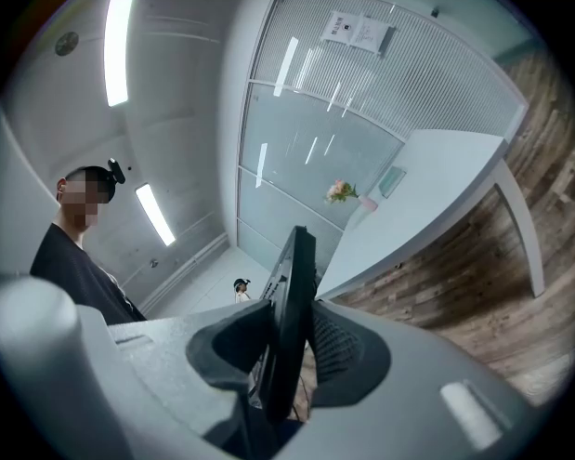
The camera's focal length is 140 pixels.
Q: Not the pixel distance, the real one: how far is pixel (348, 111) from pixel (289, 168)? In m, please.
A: 0.859 m.
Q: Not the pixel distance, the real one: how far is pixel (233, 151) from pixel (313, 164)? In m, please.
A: 1.214 m.
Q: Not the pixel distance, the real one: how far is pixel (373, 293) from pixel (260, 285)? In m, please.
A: 2.571 m.
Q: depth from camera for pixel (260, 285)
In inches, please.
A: 128.7 in.
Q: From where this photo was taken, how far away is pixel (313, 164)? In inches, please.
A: 54.3 in.
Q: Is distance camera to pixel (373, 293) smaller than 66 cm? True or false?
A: False.
